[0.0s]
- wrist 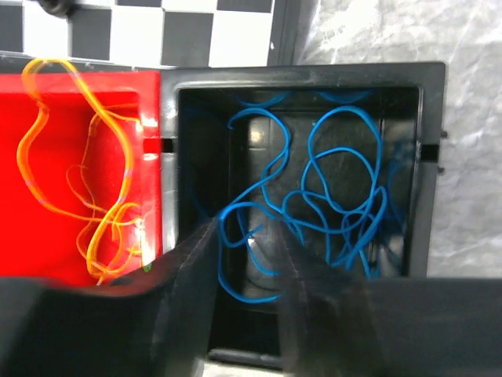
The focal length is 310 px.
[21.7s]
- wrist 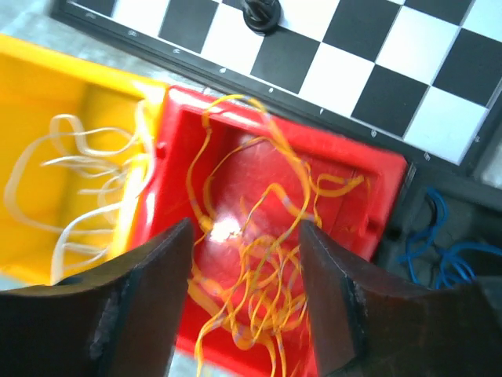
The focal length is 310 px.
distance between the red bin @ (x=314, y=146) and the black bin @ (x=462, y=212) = 5.1 inches
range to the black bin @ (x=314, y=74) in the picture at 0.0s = 5.0 inches
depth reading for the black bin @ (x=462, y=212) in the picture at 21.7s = 8.0 inches
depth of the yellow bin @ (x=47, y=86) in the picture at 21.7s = 8.2 inches
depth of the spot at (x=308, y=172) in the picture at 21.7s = 8.4 inches
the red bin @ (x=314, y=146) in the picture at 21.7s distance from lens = 5.7 inches
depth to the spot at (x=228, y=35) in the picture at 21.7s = 7.9 inches
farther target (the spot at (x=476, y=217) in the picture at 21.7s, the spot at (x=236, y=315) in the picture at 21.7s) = the spot at (x=236, y=315) in the picture at 21.7s
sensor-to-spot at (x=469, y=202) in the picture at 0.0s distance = 7.5 inches
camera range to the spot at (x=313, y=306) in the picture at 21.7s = 4.2 inches
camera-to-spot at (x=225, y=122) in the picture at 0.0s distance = 7.7 inches
